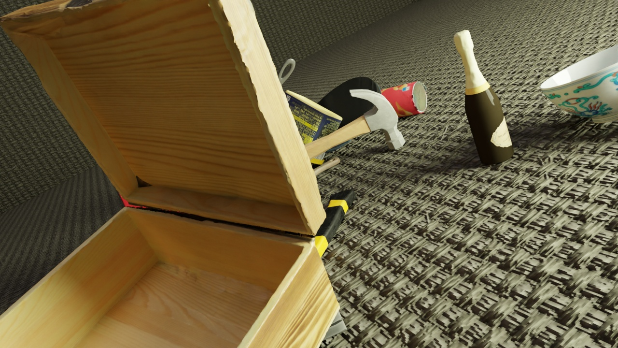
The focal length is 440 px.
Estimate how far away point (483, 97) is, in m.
0.576
